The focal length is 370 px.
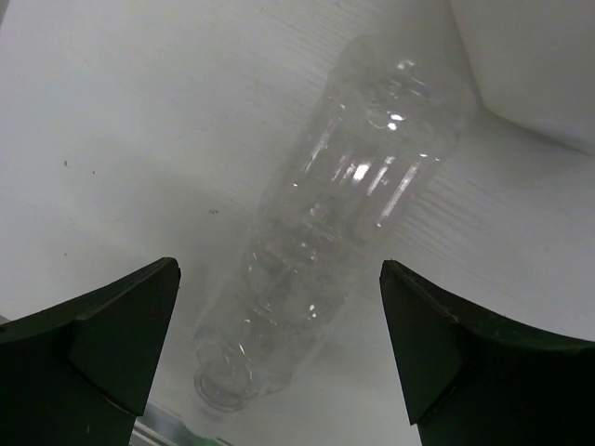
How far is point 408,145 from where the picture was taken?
0.20 metres

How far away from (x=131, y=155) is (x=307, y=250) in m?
0.12

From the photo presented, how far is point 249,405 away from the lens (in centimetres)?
23.5

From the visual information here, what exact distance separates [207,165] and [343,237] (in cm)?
8.8

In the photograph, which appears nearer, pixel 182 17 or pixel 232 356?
pixel 182 17

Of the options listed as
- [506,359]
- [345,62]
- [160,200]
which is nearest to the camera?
[506,359]

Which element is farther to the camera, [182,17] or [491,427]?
[182,17]

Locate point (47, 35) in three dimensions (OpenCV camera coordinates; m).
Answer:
(-0.137, -0.108, 0.204)

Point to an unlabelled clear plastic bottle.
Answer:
[363, 177]

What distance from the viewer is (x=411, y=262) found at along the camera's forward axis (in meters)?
0.21

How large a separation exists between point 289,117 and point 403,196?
0.251ft

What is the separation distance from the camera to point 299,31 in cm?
19.2

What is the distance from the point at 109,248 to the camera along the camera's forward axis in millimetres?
223

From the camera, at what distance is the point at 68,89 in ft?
0.68

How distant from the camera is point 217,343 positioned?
22.9 cm

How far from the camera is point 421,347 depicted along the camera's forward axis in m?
0.10

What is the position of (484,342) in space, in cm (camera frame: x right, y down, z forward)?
(3.6, 2.2, 6.8)

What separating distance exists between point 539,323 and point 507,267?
0.04m
